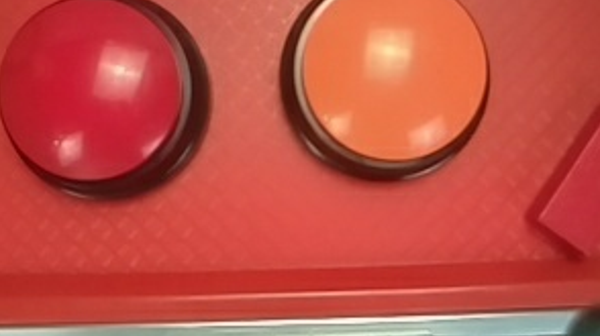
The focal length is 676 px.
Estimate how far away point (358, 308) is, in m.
0.279
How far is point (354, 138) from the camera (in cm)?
26.0
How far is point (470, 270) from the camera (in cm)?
28.9
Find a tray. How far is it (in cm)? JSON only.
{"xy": [239, 227], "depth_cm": 29.2}
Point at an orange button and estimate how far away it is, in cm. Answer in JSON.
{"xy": [387, 70], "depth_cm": 26.2}
